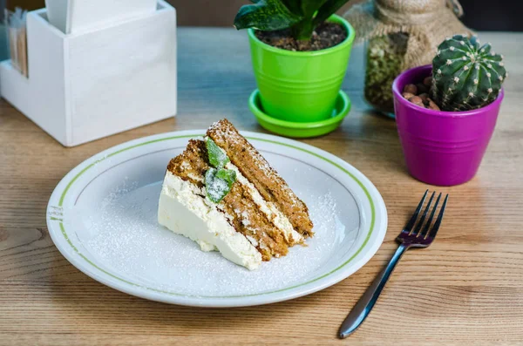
(1) How far are the metal fork at (404, 242) and the white ceramic plate at (178, 263) from each other (m)? Use a full sentence.
Solution: distance from the metal fork at (404, 242) to the white ceramic plate at (178, 263) is roughly 0.151 m
(2) I'm wondering whether the purple flower pot at (441, 135) is less wide than 0.2 m. True or false?
Solution: True.
(3) Planning a pinch grasp on the green flower pot at (300, 78): how wide is it (m)? Use a full sentence.
Solution: The green flower pot at (300, 78) has a width of 0.083 m.
(4) check: width of the slice of layered cake < 0.04 m? True or false?
Solution: False.
(5) How much length does the white ceramic plate have (m)? Use a full sentence.
Solution: The physical length of the white ceramic plate comes to roughly 0.221 m.
(6) Can you tell how far the metal fork is from the camera (m)? Use a full sentence.
Solution: In this image, the depth of the metal fork is roughly 0.752 m.
